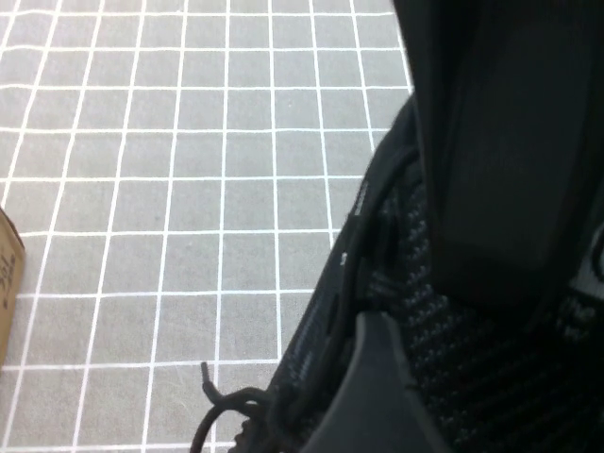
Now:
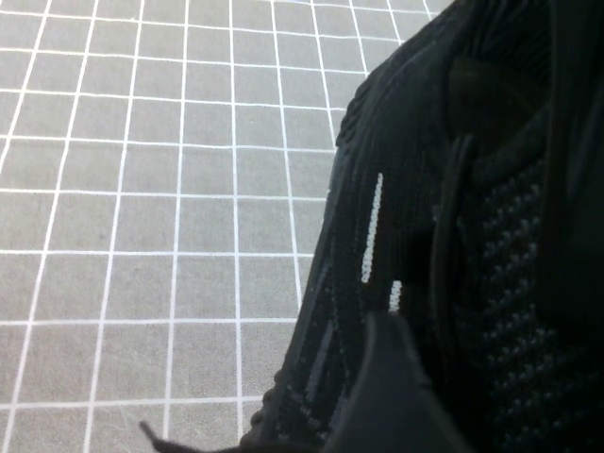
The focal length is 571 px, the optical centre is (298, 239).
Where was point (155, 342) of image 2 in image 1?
[205, 311]
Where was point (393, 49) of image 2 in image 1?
hidden
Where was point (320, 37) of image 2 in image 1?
[356, 15]
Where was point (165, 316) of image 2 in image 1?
[213, 288]
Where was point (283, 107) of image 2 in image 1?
[320, 88]
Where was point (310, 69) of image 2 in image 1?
[346, 49]
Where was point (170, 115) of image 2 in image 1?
[214, 103]
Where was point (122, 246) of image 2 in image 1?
[174, 227]
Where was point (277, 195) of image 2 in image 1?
[314, 175]
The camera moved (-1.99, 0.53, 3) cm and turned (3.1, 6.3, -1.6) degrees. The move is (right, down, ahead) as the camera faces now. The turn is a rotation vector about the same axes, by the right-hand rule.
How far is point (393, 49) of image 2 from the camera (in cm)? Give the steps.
Match in image 1: hidden, so can't triangulate
Depth by eye: about 52.2 cm
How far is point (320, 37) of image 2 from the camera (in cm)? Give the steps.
Match in image 1: (356, 15)
Lens distortion: small
Without the rotation = (356, 15) rotated by (-3.1, -6.3, 1.6) degrees = (298, 52)
Disparity in x = 298 - 320 = -22 px
Pixels from centre = 298 - 298 = 0 px
Depth = (focal length * move right - pixels from centre * move ahead) / disparity = (571 * (-1.99) - 0 * 3) / (-22) = (-1136.29 - 0) / (-22) = -1136.29 / (-22) = 51.6 cm
